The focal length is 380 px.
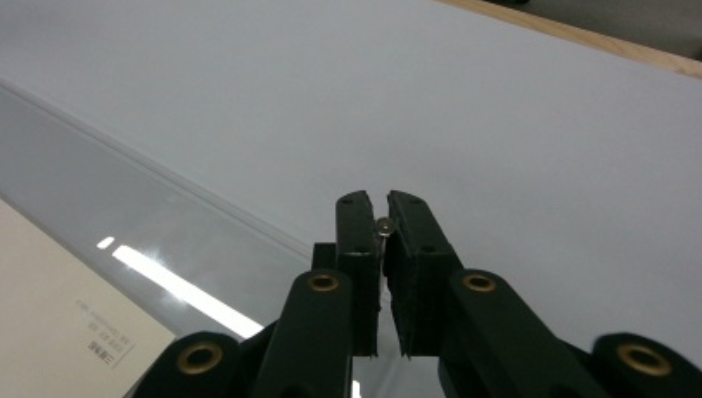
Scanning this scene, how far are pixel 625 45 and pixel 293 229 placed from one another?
0.991 ft

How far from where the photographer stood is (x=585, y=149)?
7.91 inches

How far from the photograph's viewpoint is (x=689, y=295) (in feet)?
0.507

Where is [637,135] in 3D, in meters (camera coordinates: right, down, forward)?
(0.159, -0.035, 0.209)

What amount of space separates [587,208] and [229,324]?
167mm

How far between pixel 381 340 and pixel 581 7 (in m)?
1.844

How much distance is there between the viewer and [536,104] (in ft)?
0.724

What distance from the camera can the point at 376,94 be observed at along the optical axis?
8.65 inches

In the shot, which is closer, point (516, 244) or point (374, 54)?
point (516, 244)

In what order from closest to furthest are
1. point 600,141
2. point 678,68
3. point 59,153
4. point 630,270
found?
point 630,270, point 59,153, point 600,141, point 678,68

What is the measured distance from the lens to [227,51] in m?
0.239

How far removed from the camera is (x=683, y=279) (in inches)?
6.24

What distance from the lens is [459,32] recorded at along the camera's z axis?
0.863ft

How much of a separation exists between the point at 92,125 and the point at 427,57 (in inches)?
7.85

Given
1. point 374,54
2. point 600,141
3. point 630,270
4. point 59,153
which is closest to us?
point 630,270

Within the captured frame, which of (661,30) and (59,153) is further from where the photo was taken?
(661,30)

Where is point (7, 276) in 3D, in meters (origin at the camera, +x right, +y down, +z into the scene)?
(-0.135, 0.030, 0.144)

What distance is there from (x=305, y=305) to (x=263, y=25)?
0.800 feet

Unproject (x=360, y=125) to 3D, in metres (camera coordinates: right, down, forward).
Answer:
(0.005, -0.040, 0.203)

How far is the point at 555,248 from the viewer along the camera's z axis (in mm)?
164

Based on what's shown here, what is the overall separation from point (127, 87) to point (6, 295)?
0.125 m

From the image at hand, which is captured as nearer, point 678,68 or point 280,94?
point 280,94

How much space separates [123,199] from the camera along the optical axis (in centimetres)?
16.8
